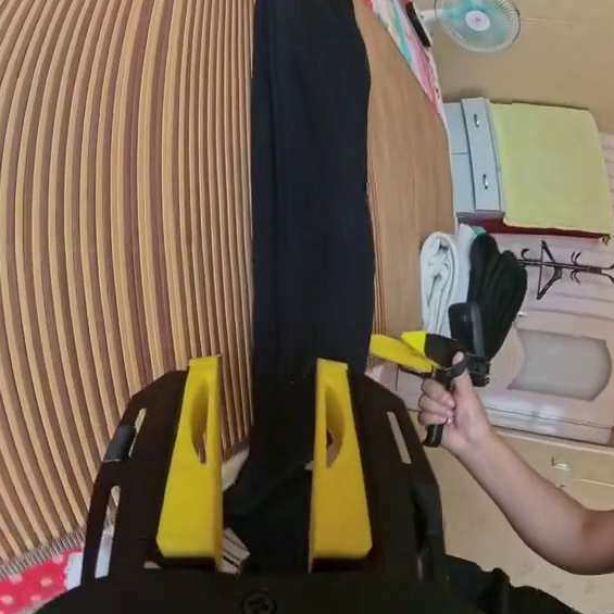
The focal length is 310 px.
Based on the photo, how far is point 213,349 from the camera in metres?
0.323

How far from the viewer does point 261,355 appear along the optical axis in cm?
37.1

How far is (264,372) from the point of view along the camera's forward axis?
369 mm

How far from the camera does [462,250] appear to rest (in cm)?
79.1

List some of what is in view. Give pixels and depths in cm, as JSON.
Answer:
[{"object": "black pants", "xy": [307, 162], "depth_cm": 38.7}]

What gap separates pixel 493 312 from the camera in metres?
0.797

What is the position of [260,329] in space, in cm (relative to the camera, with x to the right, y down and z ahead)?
(-5.7, 2.7, 37.0)

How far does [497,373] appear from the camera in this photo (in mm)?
2481

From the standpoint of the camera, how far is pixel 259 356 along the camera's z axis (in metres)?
0.371

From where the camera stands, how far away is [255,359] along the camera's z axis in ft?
1.219
